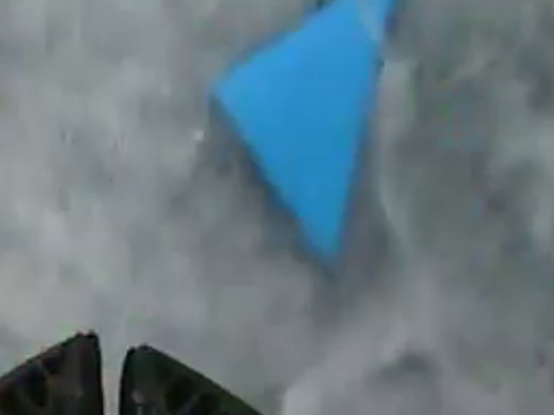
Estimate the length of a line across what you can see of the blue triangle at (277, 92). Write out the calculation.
Real size ≈ 2.4 cm
Edges: (218, 79), (368, 114)
Size in pixels = √((368 - 218)² + (114 - 79)²) = 154 px
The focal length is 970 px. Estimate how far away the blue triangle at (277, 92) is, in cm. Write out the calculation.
Distance from the camera = focal length · real size / size in pixels = 970 · 2.4 / 154 = 15.1 cm
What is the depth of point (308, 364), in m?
0.168
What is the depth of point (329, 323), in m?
0.167
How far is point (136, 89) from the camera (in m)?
0.161
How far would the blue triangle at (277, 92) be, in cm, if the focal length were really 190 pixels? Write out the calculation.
Distance from the camera = focal length · real size / size in pixels = 190 · 2.4 / 154 = 3.0 cm
